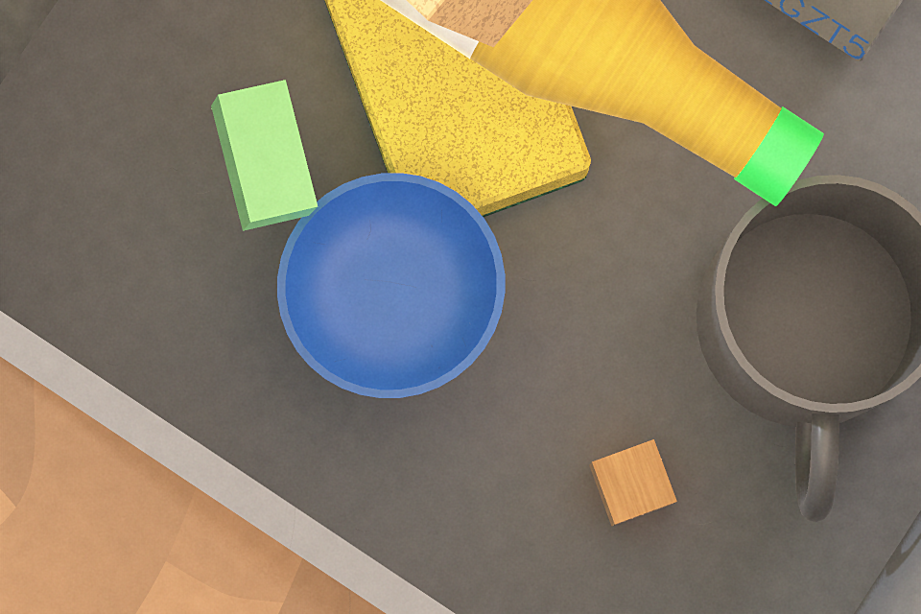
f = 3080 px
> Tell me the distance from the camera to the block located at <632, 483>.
approx. 112.4 centimetres
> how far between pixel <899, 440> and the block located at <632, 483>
approx. 10.5 centimetres
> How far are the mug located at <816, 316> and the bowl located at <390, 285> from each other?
approx. 16.2 centimetres
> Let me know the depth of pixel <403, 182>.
approx. 111.1 centimetres
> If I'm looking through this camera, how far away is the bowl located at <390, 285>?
approx. 112.0 centimetres
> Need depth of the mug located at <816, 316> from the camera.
approx. 115.1 centimetres
